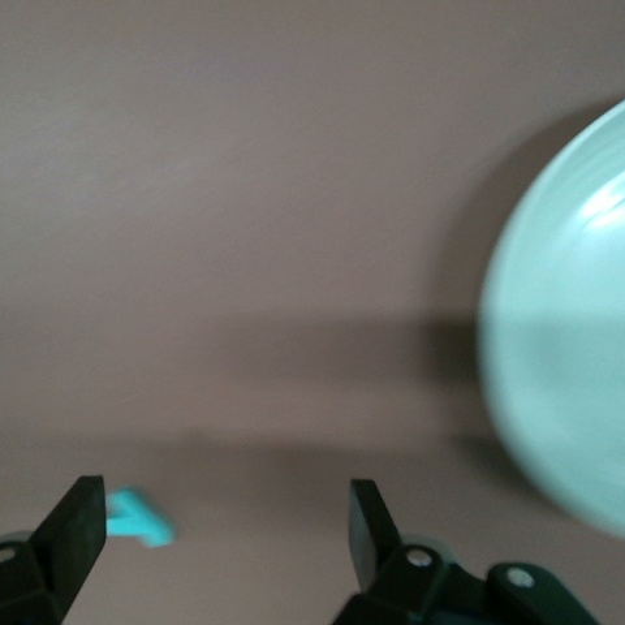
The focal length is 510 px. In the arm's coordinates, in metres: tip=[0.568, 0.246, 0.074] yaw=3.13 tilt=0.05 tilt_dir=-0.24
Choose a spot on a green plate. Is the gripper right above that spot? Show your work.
Green plate: pixel (580, 292)
Spot straight below the gripper: (247, 421)
Offset right in the image: about 0.148 m
Offset up in the image: about 0.062 m
Image right, in the arm's axes = (cos(yaw), sin(yaw)) = (cos(3.13), sin(3.13)) = (-1.000, 0.012)
Image up, in the arm's axes = (-sin(yaw), cos(yaw)) = (-0.012, -1.000)
Move = offset right * image right + offset up * image up = 0.148 * (-1.000, 0.012) + 0.062 * (-0.012, -1.000) = (-0.149, -0.060) m
Goal = tip + move = (0.568, 0.246) + (-0.149, -0.060) = (0.419, 0.186) m
Distance to move = sqrt((-0.149)^2 + (-0.060)^2) = 0.161 m
Lined up (within 0.02 m)? 0.161 >= 0.02, so no
